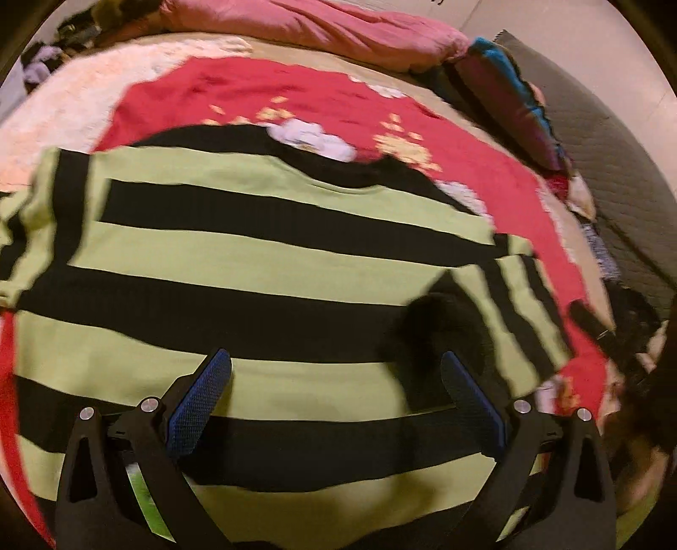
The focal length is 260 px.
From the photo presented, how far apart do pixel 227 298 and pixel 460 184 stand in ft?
1.089

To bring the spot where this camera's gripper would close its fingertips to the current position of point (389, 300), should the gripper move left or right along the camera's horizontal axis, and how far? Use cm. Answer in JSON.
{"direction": "right", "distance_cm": 3.9}

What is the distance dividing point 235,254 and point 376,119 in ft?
0.965

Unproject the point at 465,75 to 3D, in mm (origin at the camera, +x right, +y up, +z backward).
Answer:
(365, 575, -494)

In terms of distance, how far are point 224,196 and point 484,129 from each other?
78.1cm

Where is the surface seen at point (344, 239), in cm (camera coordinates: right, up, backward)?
(0.6, 3.1, -20.1)

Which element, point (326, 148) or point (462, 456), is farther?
point (326, 148)

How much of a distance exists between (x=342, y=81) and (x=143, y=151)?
339 mm

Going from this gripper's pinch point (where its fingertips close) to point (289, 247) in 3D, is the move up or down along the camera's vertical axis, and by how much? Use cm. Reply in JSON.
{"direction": "up", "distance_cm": 5.7}

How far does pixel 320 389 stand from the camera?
0.136 meters

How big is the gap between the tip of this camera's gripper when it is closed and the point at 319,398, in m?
0.032

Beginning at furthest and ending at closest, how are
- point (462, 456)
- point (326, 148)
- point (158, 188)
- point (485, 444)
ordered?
point (326, 148), point (158, 188), point (462, 456), point (485, 444)

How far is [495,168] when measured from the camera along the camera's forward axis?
41.6 cm

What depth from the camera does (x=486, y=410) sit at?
0.223ft

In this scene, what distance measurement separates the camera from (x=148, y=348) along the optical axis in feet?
0.356

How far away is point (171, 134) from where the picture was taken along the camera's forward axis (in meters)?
0.177

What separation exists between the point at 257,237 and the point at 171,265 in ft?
0.207

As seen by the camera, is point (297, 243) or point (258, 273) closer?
point (258, 273)

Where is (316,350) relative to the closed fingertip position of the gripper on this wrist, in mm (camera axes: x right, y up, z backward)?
(-12, -8, -20)

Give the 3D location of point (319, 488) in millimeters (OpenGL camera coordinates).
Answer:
(-9, -112, -105)

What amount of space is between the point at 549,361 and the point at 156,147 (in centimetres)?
41.9

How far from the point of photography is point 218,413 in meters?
0.109

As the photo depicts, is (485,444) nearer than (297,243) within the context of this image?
Yes

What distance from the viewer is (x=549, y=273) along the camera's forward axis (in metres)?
0.321

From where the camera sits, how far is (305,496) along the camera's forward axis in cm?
10.1

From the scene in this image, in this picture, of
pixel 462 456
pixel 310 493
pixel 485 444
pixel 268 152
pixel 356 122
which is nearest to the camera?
pixel 485 444

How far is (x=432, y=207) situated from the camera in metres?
0.255
